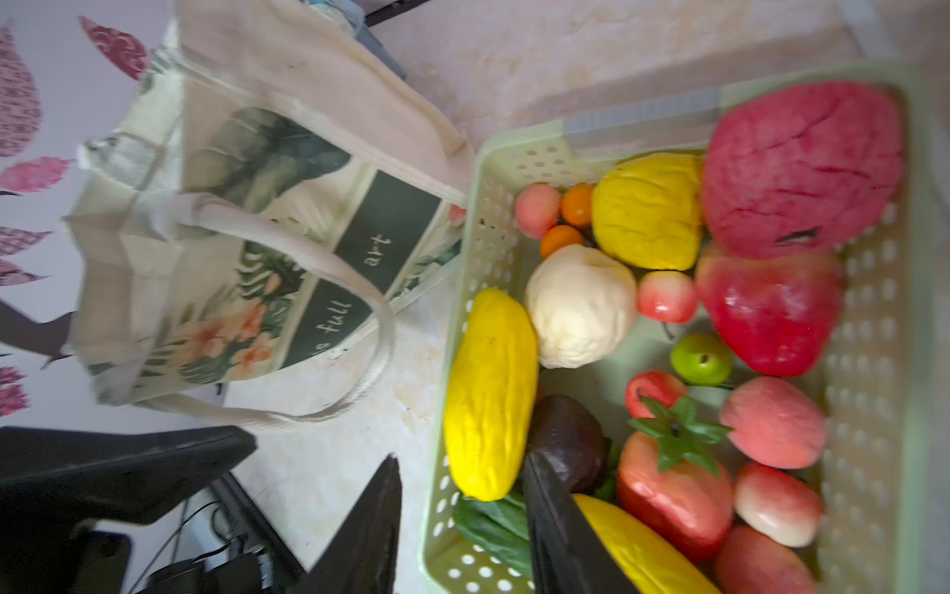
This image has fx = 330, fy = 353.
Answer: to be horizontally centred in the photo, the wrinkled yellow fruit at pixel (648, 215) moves left.
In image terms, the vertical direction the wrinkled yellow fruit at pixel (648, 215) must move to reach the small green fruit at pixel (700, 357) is down.
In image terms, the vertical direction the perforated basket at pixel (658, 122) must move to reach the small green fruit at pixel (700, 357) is down.
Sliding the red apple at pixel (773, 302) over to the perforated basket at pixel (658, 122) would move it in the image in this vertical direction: up.
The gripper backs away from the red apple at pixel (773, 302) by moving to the left.
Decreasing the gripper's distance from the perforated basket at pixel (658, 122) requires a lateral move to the right.
